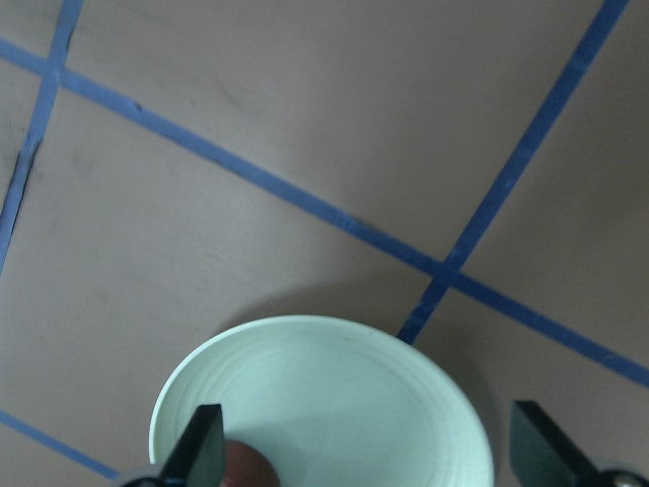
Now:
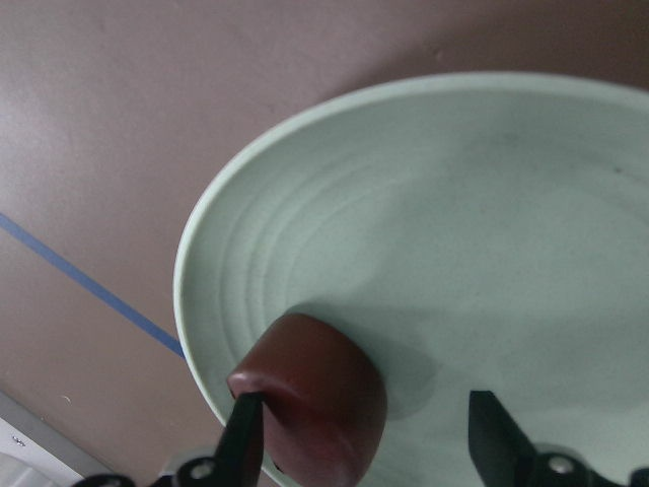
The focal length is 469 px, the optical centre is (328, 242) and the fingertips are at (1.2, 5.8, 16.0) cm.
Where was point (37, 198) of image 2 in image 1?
[28, 395]
